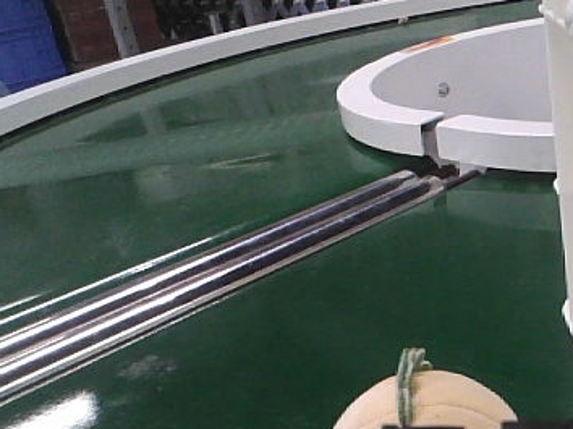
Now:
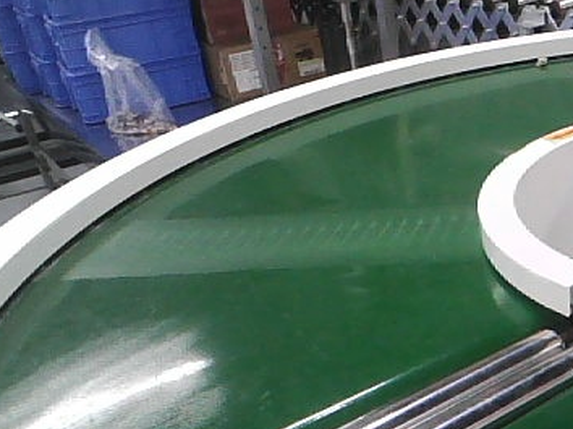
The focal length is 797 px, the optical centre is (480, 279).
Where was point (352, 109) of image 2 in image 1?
[216, 69]
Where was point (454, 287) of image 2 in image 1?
[316, 157]
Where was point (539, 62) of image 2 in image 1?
[401, 21]
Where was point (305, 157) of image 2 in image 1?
[169, 100]
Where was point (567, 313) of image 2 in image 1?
[420, 153]
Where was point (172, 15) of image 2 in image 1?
[32, 34]
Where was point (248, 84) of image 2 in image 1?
hidden
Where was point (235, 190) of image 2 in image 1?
[97, 127]
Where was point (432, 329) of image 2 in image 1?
[295, 184]
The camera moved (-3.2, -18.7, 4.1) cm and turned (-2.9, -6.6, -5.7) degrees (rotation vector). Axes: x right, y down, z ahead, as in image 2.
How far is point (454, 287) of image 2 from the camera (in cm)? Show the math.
In image 1: (316, 157)
Lens distortion: small
Corrected for the turn = (316, 157) rotated by (2.9, 6.6, 5.7) degrees = (423, 107)
Parallax in y = 107 - 287 = -180 px
Pixels from centre = 107 - 279 = -172 px
Depth = (focal length * move down - pixels from centre * move ahead) / parallax = (797 * (-18.7) - (-172) * 4.1) / (-180) = (-14903.9 - (-705.2)) / (-180) = -14198.7 / (-180) = 78.9 cm
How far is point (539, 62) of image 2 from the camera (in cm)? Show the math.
In image 1: (401, 21)
Lens distortion: small
Corrected for the turn = (401, 21) rotated by (2.9, 6.6, 5.7) degrees = (521, -26)
Parallax in y = -26 - 62 = -88 px
Pixels from centre = -26 - 279 = -305 px
Depth = (focal length * move down - pixels from centre * move ahead) / parallax = (797 * (-18.7) - (-305) * 4.1) / (-88) = (-14903.9 - (-1250.5)) / (-88) = -13653.4 / (-88) = 155.2 cm
